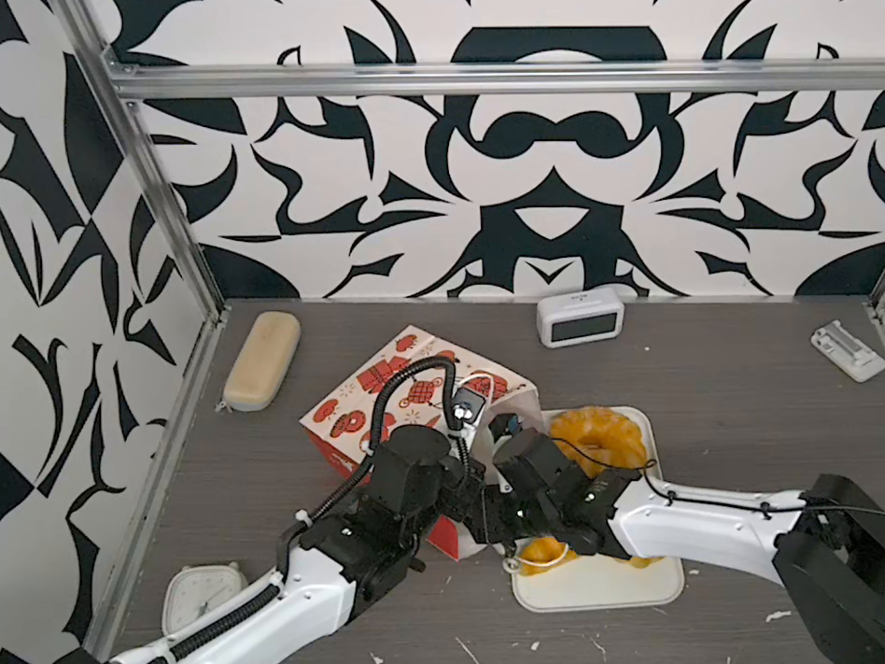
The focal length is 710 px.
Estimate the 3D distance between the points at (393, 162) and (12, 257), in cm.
50.6
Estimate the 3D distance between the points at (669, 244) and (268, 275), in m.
0.692
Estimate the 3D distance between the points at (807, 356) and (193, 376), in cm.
102.6
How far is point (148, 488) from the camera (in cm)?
105.8
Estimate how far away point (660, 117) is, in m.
1.018
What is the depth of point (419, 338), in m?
1.002
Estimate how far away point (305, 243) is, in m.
1.186
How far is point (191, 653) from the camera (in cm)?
46.7
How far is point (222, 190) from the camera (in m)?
1.098
